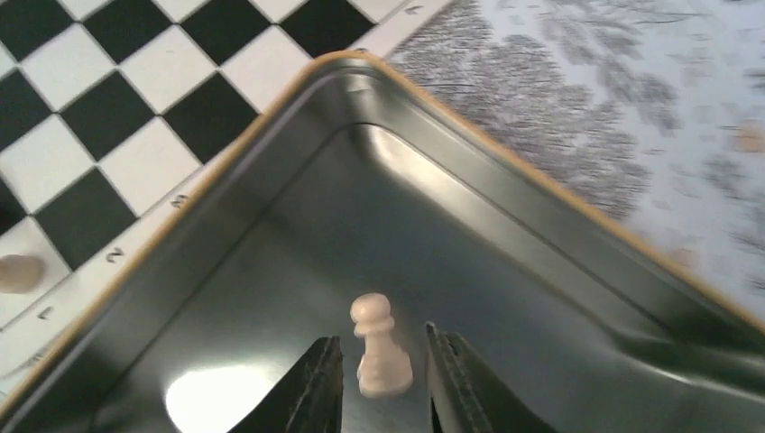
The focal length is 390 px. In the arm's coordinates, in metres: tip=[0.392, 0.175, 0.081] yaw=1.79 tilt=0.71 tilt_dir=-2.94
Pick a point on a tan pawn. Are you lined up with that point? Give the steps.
Tan pawn: pixel (383, 373)
Going straight down, the gripper lands at: (392, 345)
Offset right in the image ≈ -0.003 m
Offset up in the image ≈ -0.011 m
Image right, in the arm's axes = (cos(yaw), sin(yaw)) = (cos(1.79), sin(1.79)) = (-0.217, 0.976)
Image up, in the arm's axes = (-sin(yaw), cos(yaw)) = (-0.976, -0.217)
Move = offset right × image right + offset up × image up = -0.003 × (-0.217, 0.976) + (-0.011) × (-0.976, -0.217) = (0.011, -0.001) m
New position = tip + move = (0.392, 0.175) + (0.011, -0.001) = (0.403, 0.174) m
Length of the move = √(0.011² + (-0.001)²) = 0.011 m
Lined up (within 0.02 m)? 0.011 < 0.02, so yes
